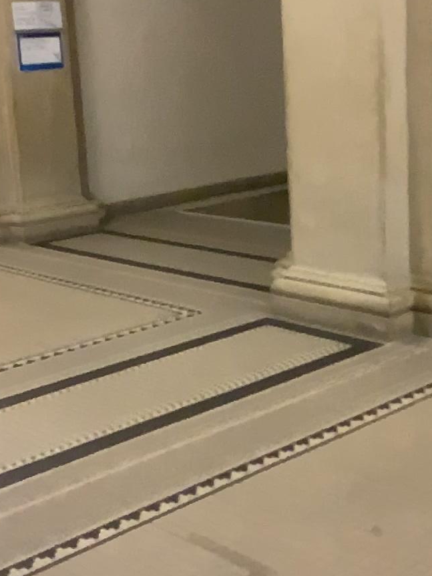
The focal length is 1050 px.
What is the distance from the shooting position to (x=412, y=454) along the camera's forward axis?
12.2 ft

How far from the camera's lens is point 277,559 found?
9.99 feet

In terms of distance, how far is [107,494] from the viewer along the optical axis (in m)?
3.54

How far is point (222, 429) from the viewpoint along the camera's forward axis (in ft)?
13.3

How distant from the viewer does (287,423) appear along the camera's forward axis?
4.07 meters
